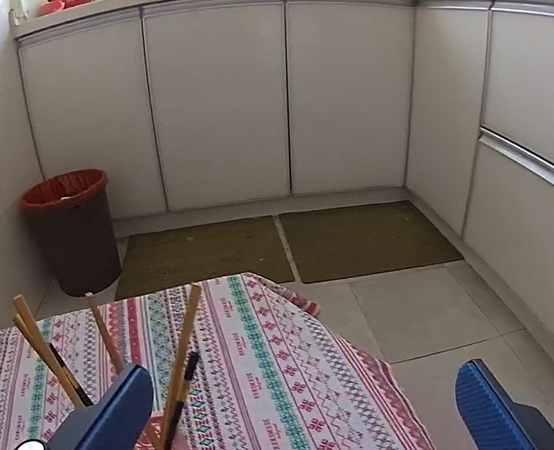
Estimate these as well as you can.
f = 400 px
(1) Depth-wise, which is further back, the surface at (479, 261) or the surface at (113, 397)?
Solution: surface at (479, 261)
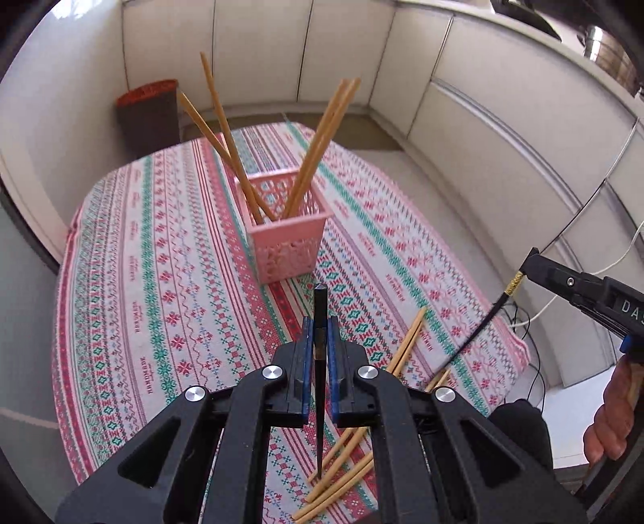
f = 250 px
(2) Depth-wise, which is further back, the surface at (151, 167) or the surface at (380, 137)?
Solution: surface at (380, 137)
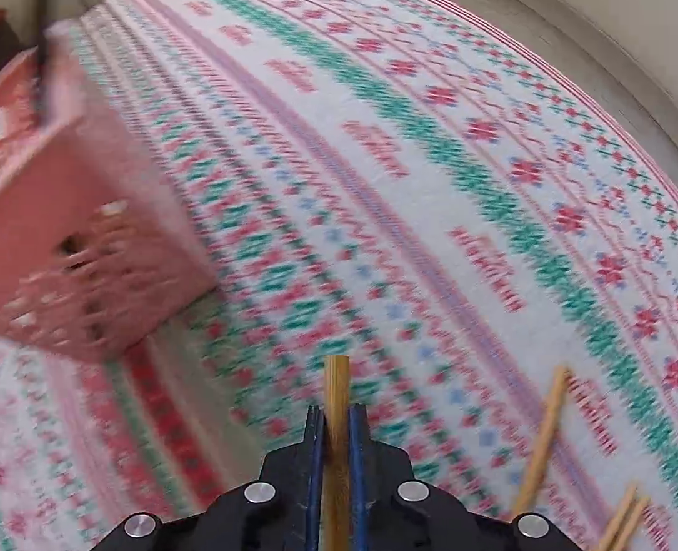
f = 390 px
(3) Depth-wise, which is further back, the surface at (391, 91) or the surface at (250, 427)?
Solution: surface at (391, 91)
